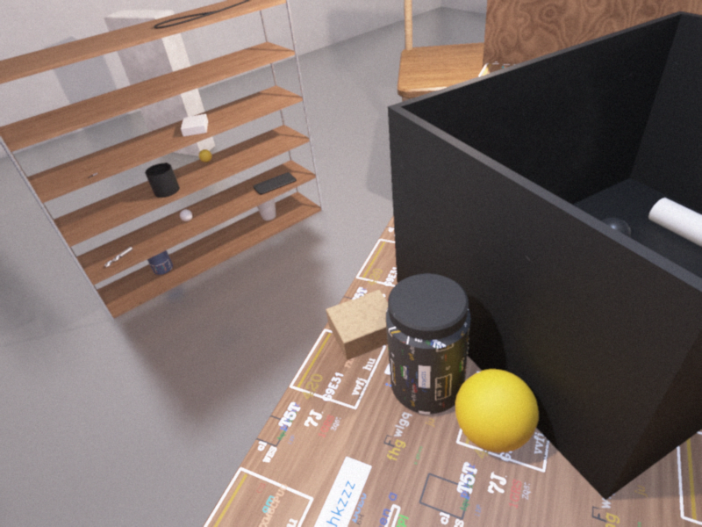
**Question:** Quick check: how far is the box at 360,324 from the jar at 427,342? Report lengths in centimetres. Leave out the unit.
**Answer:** 13.0

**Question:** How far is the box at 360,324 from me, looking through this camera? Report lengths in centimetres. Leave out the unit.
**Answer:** 49.7

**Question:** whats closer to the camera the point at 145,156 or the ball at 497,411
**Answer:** ball at 497,411

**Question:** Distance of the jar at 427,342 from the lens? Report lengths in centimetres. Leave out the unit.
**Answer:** 37.7

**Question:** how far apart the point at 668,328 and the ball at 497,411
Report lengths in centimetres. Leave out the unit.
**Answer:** 14.9

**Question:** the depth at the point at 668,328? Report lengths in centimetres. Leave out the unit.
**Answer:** 26.0

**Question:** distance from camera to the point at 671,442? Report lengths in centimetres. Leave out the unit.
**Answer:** 37.3

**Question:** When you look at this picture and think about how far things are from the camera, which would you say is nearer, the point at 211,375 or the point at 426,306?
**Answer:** point at 426,306

